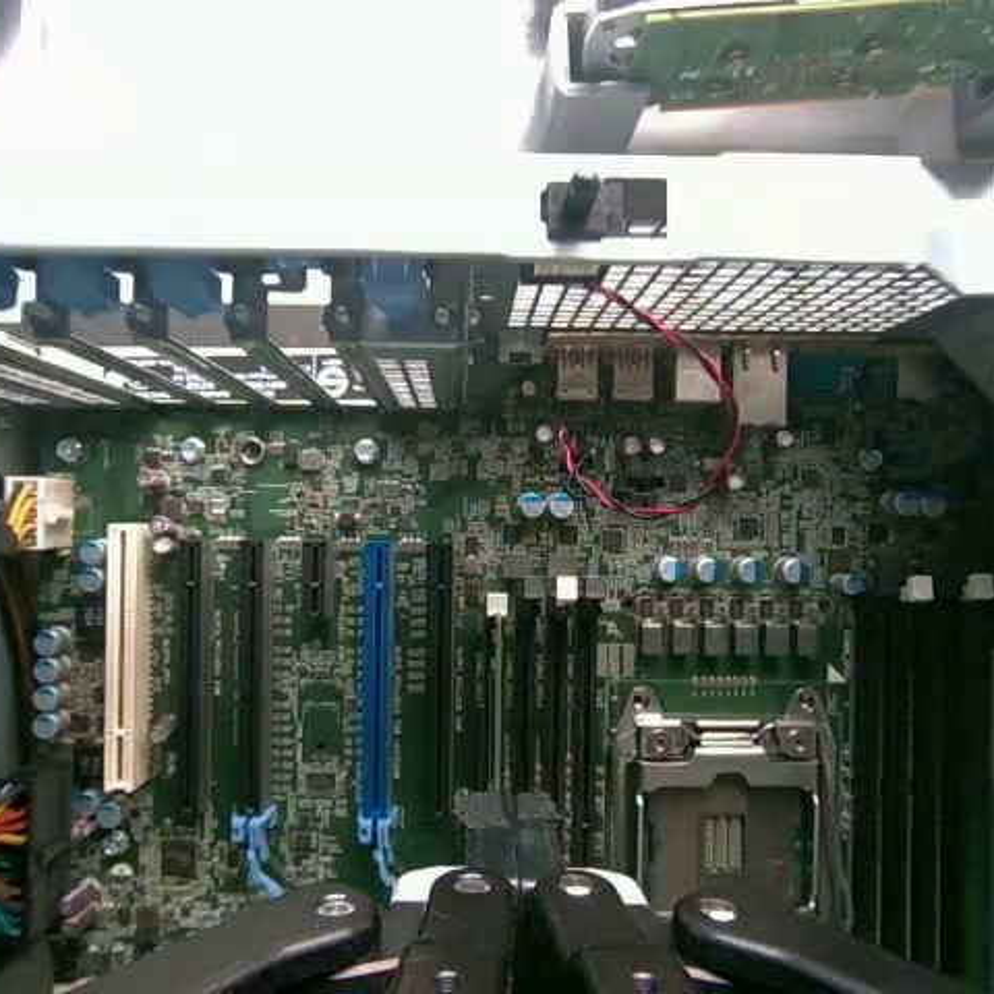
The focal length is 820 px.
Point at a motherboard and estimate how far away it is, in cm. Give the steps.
Position in the image: (332, 630)
Edges: (37, 696), (853, 637)
Apparent span = √((853 - 37)² + (696 - 637)²) = 818 px
True span ≈ 27.4 cm
Depth = focal length · true span / apparent span = 820 · 27.4 / 818 = 27.5 cm
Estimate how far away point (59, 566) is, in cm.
27.5
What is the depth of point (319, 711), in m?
0.276
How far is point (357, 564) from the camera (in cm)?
27.7
